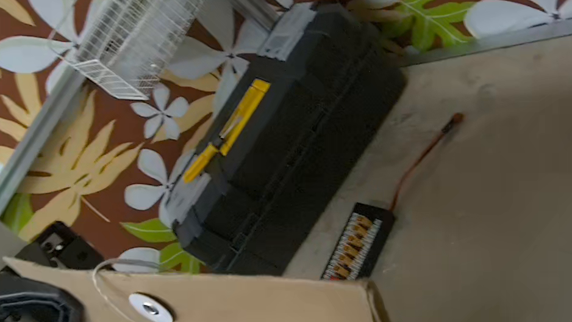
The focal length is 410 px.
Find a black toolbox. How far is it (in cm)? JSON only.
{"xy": [315, 94], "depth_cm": 58.1}
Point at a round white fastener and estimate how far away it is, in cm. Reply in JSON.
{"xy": [149, 308], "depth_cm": 20.4}
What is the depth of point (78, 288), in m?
0.230
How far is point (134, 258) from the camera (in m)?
0.760
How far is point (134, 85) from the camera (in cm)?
57.1
